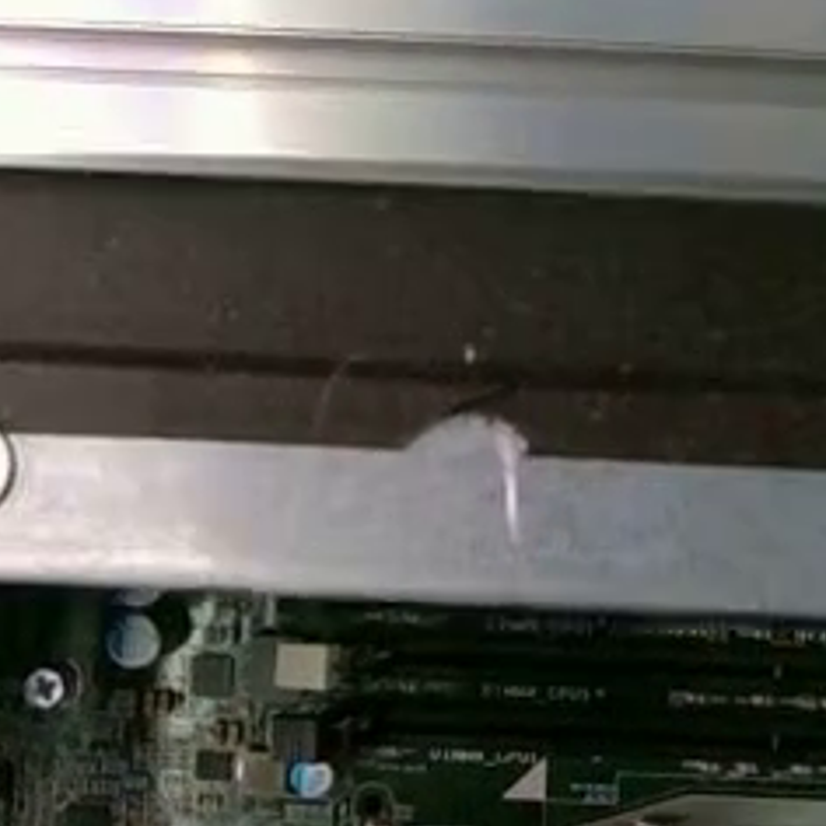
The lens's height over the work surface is 23.9 cm.
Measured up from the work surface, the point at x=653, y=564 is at 17.6 cm.
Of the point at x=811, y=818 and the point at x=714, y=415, the point at x=811, y=818 is lower.
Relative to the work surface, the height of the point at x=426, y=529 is 17.7 cm.
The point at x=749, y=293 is 17.8 cm above the work surface.
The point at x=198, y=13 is 0.0 cm above the work surface.
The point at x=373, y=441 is 17.7 cm above the work surface.
